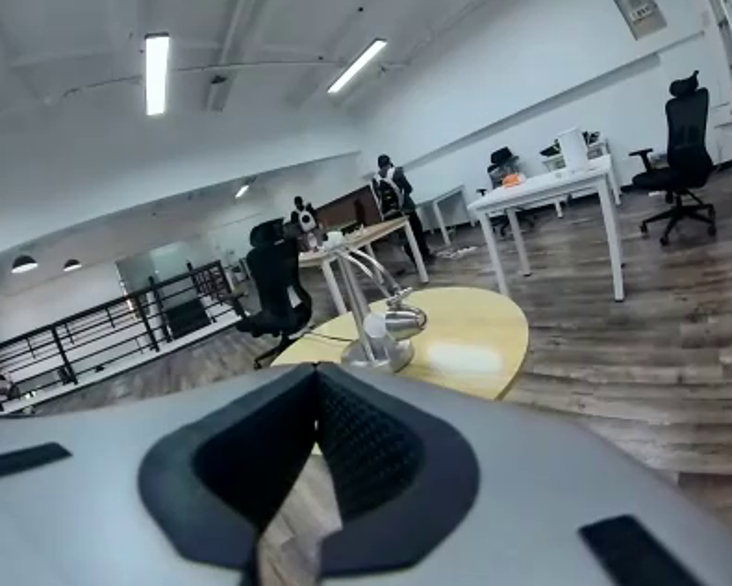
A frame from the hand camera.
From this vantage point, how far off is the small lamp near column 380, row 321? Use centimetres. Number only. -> 50.8
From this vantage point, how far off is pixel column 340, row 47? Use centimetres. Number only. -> 312.9
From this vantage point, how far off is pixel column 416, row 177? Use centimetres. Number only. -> 501.8
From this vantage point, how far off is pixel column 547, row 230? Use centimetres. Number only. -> 303.3
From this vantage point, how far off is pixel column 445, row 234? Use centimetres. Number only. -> 416.8
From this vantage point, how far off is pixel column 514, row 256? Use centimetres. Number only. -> 278.3
